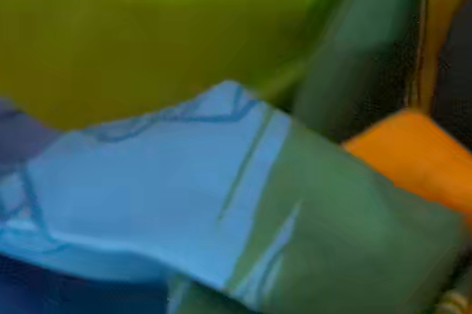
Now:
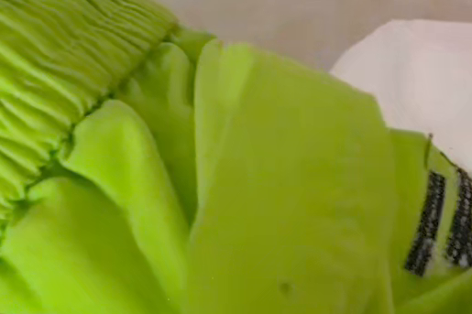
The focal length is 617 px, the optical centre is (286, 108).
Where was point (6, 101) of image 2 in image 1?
out of view
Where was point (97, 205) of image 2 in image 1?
out of view
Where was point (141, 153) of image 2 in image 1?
out of view
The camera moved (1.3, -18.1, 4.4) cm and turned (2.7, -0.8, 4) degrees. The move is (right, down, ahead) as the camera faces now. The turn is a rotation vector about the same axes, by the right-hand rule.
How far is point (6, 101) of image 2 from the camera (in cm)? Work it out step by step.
In image 1: out of view, so can't triangulate
Depth ≈ 15.7 cm
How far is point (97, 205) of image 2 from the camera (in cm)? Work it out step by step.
In image 1: out of view, so can't triangulate
Depth ≈ 14.5 cm
